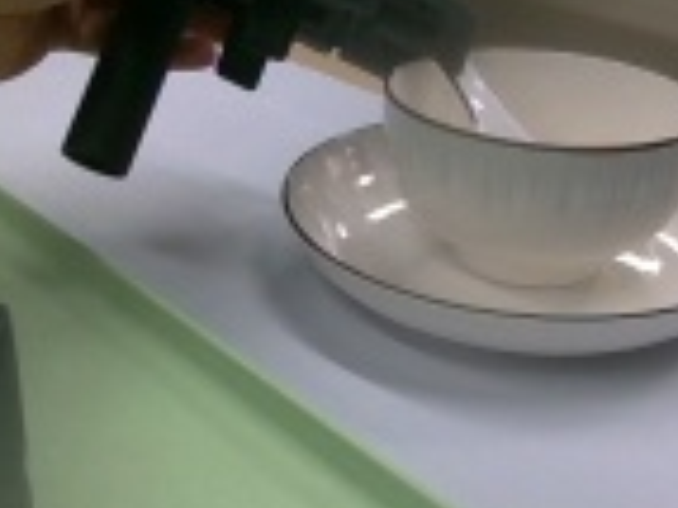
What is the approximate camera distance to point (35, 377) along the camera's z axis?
319mm

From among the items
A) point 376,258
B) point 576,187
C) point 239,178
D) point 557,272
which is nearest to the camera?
point 576,187

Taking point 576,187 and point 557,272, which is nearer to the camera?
point 576,187

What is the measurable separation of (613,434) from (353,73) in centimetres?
41.9

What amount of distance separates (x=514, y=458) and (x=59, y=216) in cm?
22.9

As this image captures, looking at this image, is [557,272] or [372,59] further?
[372,59]

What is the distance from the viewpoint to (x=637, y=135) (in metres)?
0.38

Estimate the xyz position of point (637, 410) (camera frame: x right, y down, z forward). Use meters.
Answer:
(0.093, 0.049, 0.313)

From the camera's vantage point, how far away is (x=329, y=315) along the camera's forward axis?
14.29 inches

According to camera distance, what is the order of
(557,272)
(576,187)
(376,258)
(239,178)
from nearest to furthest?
(576,187) < (557,272) < (376,258) < (239,178)

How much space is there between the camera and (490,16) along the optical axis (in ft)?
5.89

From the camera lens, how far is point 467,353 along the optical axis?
0.34m

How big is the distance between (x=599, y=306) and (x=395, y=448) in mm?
105

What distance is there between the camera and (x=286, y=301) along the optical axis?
1.221 feet

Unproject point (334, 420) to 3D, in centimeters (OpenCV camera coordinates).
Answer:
(-0.1, 4.6, 28.4)

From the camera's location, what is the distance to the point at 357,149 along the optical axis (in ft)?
1.41

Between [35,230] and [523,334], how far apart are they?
18.9cm

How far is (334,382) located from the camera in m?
0.33

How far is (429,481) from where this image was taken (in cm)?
28.2

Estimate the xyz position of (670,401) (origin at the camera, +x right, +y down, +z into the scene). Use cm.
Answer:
(10.5, 4.6, 31.7)

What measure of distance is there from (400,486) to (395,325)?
0.10 m

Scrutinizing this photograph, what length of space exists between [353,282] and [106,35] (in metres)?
0.12

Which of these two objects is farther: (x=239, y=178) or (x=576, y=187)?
(x=239, y=178)
